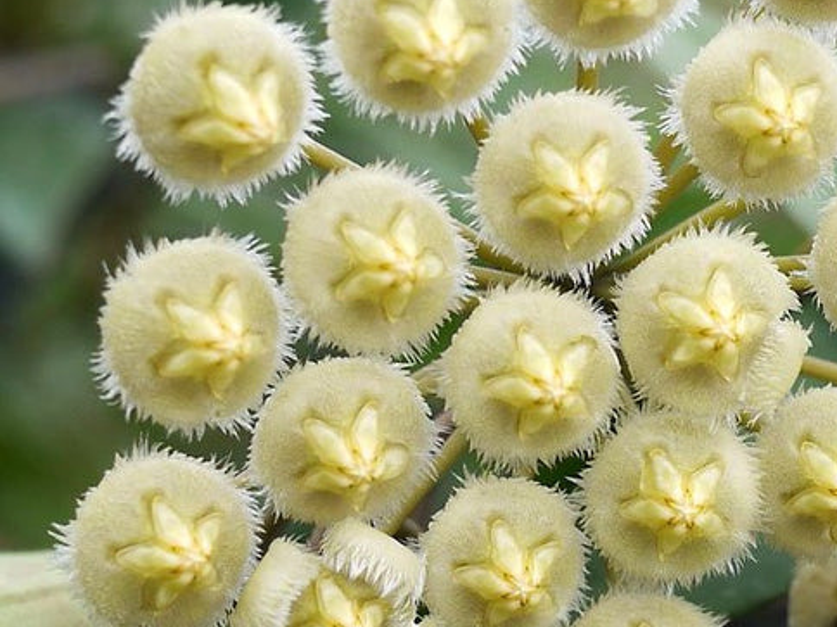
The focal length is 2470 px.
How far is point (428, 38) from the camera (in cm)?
12.3
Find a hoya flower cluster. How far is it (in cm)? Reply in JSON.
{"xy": [607, 335], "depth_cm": 12.5}
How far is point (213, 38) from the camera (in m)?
0.121
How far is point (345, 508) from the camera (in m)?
0.123
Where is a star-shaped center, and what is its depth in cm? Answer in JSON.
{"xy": [208, 339], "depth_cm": 12.0}
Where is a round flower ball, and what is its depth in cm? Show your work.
Pixel: (217, 101)
Edge pixels: (139, 168), (298, 30)
Apparent size = sqrt((298 - 139)^2 + (168 - 30)^2) = 211 px
Physical size: about 1.0 cm
Depth = focal length * physical size / apparent size = 2470 * 1.0 / 211 = 11.7 cm
